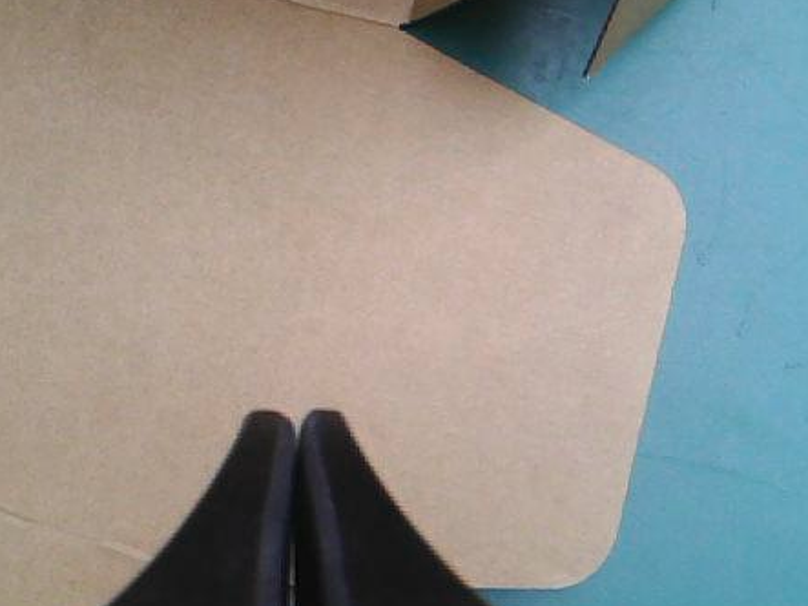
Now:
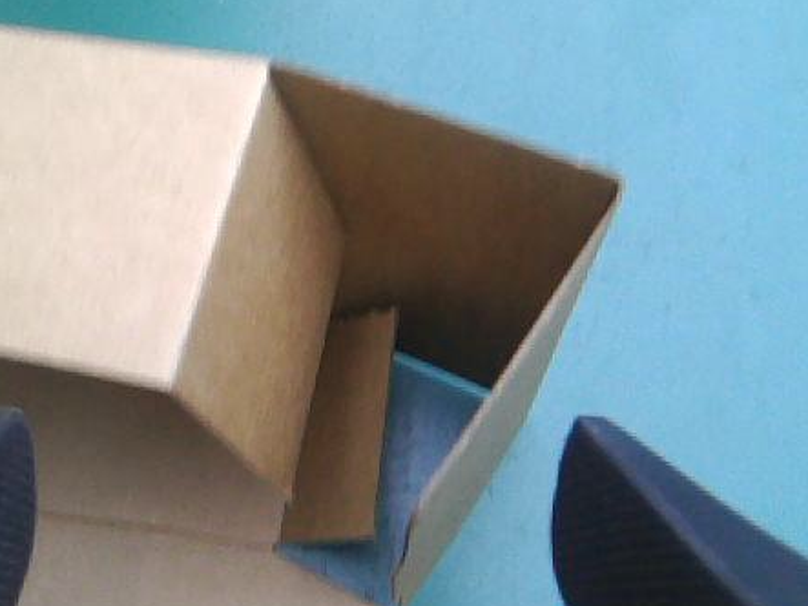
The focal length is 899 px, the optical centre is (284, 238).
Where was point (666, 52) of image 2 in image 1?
out of view
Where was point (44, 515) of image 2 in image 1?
out of view
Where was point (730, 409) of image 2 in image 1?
out of view
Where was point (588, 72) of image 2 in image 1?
out of view
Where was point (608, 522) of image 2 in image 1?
on the gripper
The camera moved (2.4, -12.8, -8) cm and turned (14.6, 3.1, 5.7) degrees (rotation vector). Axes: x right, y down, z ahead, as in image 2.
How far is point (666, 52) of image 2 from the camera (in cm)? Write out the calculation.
Match in image 1: out of view, so can't triangulate
Depth by eye ≈ 46.2 cm
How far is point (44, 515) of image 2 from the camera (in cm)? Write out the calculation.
Match in image 1: out of view, so can't triangulate
Depth by eye ≈ 39.8 cm
